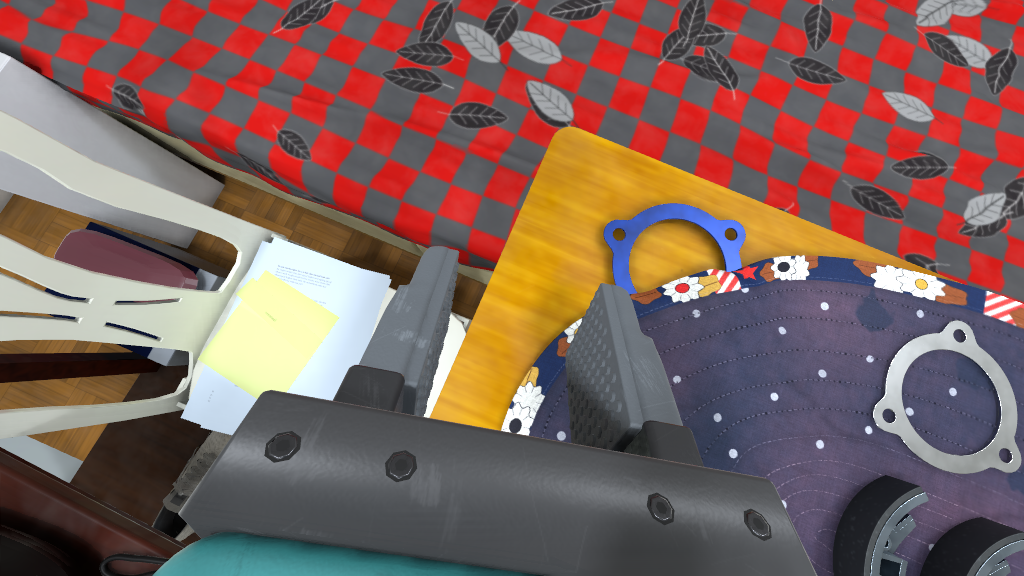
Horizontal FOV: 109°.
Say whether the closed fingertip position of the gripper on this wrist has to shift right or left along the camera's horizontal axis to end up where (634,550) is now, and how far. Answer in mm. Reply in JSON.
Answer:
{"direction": "right", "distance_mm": 16}

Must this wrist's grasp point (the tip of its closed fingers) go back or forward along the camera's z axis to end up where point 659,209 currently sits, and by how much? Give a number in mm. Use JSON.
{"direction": "forward", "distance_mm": 121}

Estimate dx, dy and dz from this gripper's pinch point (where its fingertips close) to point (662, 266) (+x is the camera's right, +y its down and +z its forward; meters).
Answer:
(0.102, -0.022, 0.123)

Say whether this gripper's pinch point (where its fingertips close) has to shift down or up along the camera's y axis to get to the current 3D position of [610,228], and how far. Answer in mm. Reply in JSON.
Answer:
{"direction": "up", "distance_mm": 47}

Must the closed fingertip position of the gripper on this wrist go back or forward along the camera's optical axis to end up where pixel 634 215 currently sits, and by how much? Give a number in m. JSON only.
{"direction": "forward", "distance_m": 0.129}

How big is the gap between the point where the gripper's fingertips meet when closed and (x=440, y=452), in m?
0.07

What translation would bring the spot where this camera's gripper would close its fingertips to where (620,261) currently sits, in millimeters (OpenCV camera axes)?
(70, -25, 115)

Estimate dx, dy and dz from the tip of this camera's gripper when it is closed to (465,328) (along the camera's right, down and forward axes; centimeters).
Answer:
(-8.0, 6.1, 48.2)

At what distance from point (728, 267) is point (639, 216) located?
0.07 meters

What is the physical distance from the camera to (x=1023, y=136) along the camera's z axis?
0.63 metres

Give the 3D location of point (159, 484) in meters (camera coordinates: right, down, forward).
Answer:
(-0.791, 0.441, 0.826)

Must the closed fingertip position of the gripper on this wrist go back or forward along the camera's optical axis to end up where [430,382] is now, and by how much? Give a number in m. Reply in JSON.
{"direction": "back", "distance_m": 0.022}

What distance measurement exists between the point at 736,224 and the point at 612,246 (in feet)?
0.29

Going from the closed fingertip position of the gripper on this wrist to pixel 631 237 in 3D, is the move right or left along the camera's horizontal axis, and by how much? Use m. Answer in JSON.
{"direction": "right", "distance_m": 0.079}

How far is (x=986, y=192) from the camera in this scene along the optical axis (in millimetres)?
622

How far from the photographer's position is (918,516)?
0.23m

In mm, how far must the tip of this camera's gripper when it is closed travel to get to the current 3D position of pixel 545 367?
116

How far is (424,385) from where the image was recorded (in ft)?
0.28

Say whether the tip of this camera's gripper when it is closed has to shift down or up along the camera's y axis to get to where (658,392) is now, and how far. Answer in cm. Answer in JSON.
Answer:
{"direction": "down", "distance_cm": 1.8}
